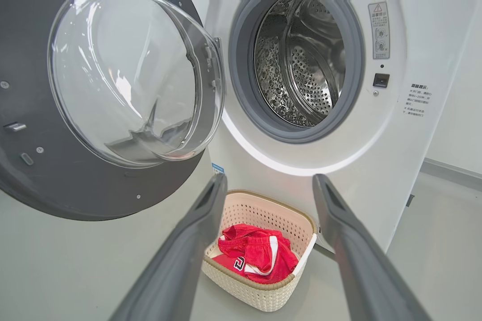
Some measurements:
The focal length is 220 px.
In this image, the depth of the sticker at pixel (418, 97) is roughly 30.3 cm.
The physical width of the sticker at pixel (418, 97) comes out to 3.0 cm.
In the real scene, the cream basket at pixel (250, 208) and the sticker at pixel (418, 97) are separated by 43.2 cm, point to point.
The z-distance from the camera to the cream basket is 59.1 cm.
